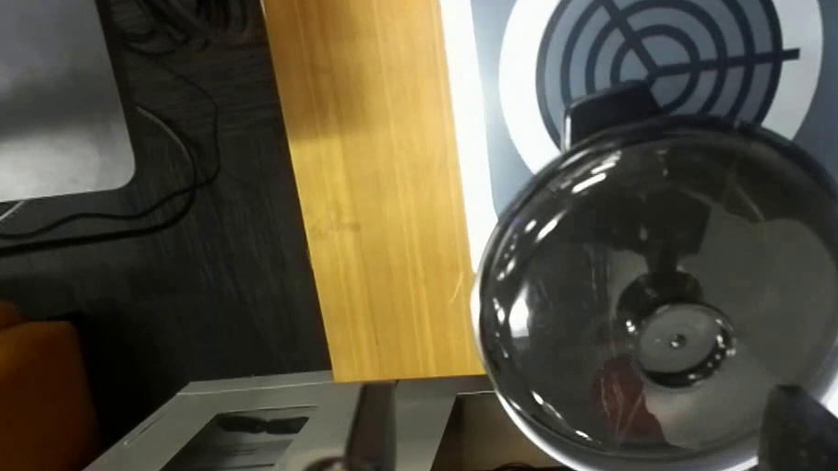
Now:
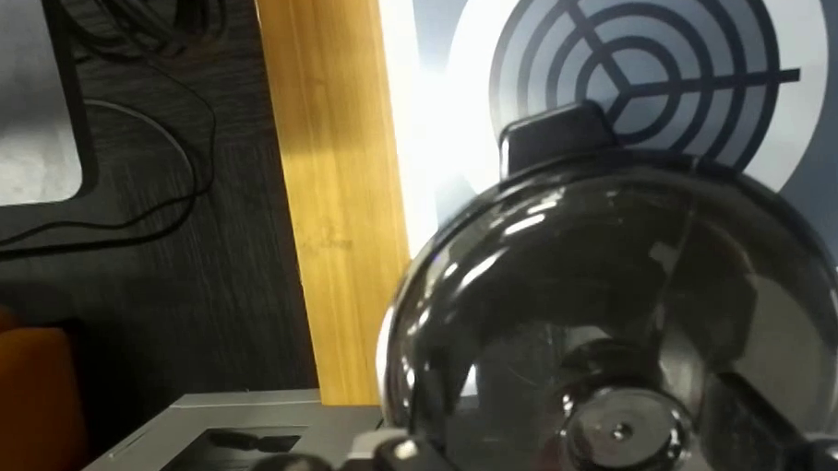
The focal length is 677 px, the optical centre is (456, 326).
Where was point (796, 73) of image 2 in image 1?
[796, 52]
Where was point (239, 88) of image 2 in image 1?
[235, 79]
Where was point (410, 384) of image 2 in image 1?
[500, 320]
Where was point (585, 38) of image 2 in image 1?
[619, 28]
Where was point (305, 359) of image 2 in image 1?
[310, 340]
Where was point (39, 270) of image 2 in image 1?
[40, 266]
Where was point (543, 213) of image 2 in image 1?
[604, 172]
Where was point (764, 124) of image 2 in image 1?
[770, 96]
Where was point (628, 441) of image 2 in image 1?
[683, 348]
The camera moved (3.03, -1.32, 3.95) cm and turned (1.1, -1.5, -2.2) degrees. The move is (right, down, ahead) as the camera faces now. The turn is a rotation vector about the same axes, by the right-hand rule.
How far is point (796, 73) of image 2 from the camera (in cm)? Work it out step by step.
In image 1: (796, 52)
Lens distortion: small
Corrected for the turn = (796, 52) rotated by (-1.1, 1.5, 2.2) degrees = (826, 77)
Disparity in x = 826 − 796 = 30 px
Pixels from centre = 826 − 456 = 370 px
Depth = (focal length × move right − pixels from centre × move ahead) ÷ disparity = (677 × 3.03 − 370 × 3.95) ÷ 30 = (2051.31 − 1461.5) ÷ 30 = 589.81 ÷ 30 = 19.7 cm
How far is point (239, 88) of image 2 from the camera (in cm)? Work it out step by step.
In image 1: (235, 79)
Lens distortion: small
Corrected for the turn = (235, 79) rotated by (-1.1, 1.5, 2.2) degrees = (265, 88)
Disparity in x = 265 − 239 = 26 px
Pixels from centre = 265 − 456 = -191 px
Depth = (focal length × move right − pixels from centre × move ahead) ÷ disparity = (677 × 3.03 − (-191) × 3.95) ÷ 26 = (2051.31 − (-754.45)) ÷ 26 = 2805.76 ÷ 26 = 107.9 cm
